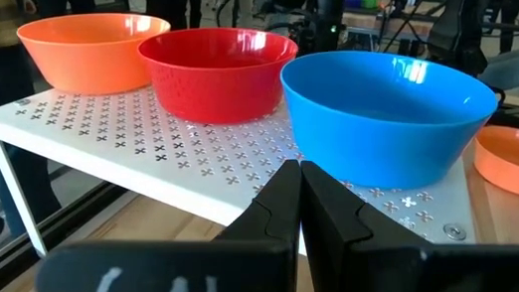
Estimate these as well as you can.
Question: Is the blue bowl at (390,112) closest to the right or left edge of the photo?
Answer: right

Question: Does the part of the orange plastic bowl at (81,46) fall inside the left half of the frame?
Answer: yes

